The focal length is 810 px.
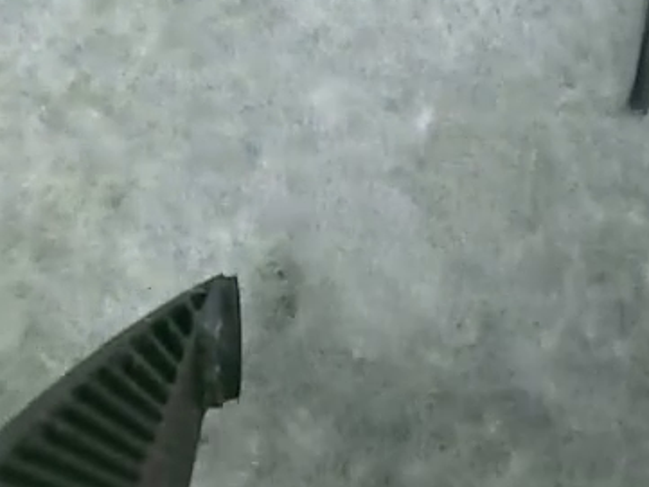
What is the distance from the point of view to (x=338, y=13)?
0.489 feet

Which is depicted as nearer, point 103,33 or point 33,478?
point 33,478

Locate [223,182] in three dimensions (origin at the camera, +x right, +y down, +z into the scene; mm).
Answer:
(-18, -11, 143)

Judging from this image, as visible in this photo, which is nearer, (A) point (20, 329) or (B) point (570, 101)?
(A) point (20, 329)

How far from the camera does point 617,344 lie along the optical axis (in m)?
0.153

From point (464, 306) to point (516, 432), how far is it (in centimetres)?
2.4

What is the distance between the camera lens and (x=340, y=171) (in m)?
0.147

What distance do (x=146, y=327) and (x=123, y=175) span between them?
36 millimetres

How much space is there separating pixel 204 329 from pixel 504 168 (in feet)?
0.222

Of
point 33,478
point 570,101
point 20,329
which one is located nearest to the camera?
point 33,478

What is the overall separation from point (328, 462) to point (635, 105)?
0.089 m

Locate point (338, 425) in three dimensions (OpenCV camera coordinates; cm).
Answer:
(0.2, 3.1, 14.2)

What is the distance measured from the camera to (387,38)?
15.0cm

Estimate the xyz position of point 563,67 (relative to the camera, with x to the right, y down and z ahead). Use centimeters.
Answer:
(4.7, -3.4, 15.7)

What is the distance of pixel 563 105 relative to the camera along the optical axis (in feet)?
0.512

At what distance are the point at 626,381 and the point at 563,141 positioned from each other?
46 millimetres

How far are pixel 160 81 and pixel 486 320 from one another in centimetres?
7.3

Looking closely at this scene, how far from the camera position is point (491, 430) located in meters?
0.147

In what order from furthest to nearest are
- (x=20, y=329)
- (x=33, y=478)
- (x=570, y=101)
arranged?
(x=570, y=101) > (x=20, y=329) > (x=33, y=478)

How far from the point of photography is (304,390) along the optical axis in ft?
0.465

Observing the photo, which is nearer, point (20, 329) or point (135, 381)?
point (135, 381)

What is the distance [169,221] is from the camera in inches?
5.52

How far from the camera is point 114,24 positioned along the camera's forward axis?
0.463ft
